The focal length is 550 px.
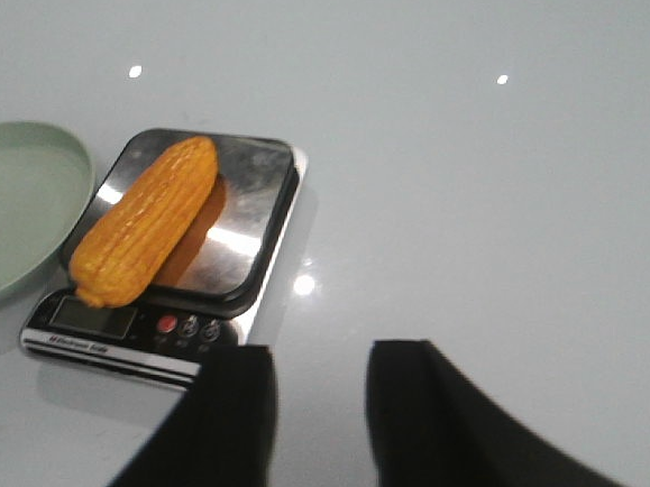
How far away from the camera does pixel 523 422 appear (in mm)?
312

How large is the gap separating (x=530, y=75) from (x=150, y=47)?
37.6 cm

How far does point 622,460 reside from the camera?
11.65 inches

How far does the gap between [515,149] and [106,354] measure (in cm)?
32.8

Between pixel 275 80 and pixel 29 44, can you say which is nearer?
pixel 275 80

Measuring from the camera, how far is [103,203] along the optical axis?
390 mm

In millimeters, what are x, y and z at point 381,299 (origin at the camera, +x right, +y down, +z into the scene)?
(37, 37, 366)

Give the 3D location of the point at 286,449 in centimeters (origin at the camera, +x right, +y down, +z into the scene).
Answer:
(-2.2, 11.6, 31.6)

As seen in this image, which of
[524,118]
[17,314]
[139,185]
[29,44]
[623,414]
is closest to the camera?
[623,414]

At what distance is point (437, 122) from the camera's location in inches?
18.12

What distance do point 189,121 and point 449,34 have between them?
0.260 m

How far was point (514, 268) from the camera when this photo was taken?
371 millimetres

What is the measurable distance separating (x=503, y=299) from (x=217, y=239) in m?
0.188

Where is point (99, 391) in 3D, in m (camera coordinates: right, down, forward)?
(-0.142, 0.093, 0.348)

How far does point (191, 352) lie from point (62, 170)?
0.231 meters

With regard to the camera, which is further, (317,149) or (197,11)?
(197,11)

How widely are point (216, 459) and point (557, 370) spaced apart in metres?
0.292

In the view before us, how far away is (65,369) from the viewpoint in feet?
1.180

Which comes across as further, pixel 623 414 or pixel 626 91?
pixel 626 91

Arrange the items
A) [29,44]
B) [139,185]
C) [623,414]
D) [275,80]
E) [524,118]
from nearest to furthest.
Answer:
[623,414]
[139,185]
[524,118]
[275,80]
[29,44]

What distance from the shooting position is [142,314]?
0.349 metres

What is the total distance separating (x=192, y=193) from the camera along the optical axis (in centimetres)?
35.5

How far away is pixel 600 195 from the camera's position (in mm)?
398
